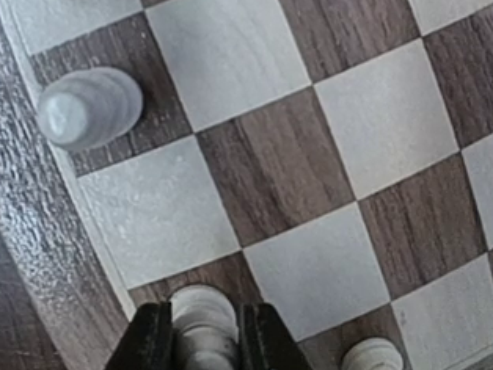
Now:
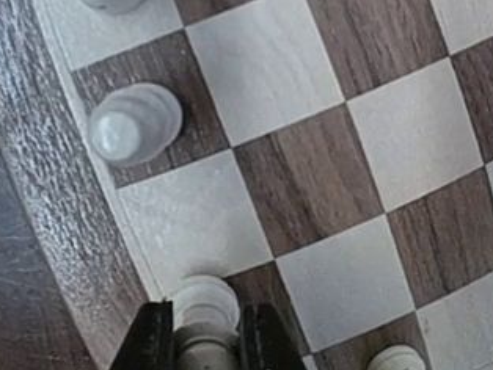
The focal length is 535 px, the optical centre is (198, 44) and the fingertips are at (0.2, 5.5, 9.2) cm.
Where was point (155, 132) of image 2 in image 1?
[107, 115]
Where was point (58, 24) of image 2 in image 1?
[16, 8]
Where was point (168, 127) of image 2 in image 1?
[125, 111]
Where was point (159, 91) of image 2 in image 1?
[117, 75]
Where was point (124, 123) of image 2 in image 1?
[71, 104]
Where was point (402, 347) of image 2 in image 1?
[378, 340]
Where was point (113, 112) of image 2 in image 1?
[61, 93]
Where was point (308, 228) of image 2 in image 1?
[276, 216]
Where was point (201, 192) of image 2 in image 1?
[164, 179]
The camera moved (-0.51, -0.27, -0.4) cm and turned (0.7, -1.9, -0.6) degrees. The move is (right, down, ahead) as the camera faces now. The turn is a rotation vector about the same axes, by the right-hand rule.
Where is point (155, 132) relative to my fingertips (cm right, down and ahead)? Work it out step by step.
In image 1: (107, 115)
Lens distortion: small
Without the rotation = (107, 115) rotated by (-0.7, 1.9, 0.6) degrees = (124, 120)
Parallax in x = 124 - 155 = -31 px
Pixels from centre = 124 - 198 = -74 px
Depth = (focal length * move right - pixels from centre * move ahead) / parallax = (535 * (-0.51) - (-74) * (-0.4)) / (-31) = (-272.85 - 29.6) / (-31) = -302.45 / (-31) = 9.8 cm
Right of the camera = (x - centre x) * depth / focal length = (155 - 198) * 9.8 / 535 = -0.8 cm
Down from the camera = (y - centre y) * depth / focal length = (132 - 44) * 9.8 / 535 = 1.6 cm
From the fingertips = (right, down, depth) - fingertips = (-0.8, 1.6, 9.8) - (0.2, 5.5, 9.2) = (-1.0, -3.9, 0.6) cm
Between the fingers? no
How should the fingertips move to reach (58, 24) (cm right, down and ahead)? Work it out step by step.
In image 1: (16, 8)
Lens distortion: too large to triangulate
Estimated depth: about 12.7 cm
Right of the camera = (x - centre x) * depth / focal length = (58 - 198) * 12.7 / 535 = -3.3 cm
Down from the camera = (y - centre y) * depth / focal length = (24 - 44) * 12.7 / 535 = -0.5 cm
From the fingertips = (right, down, depth) - fingertips = (-3.3, -0.5, 12.7) - (0.2, 5.5, 9.2) = (-3.5, -6.0, 3.5) cm
Between the fingers? no
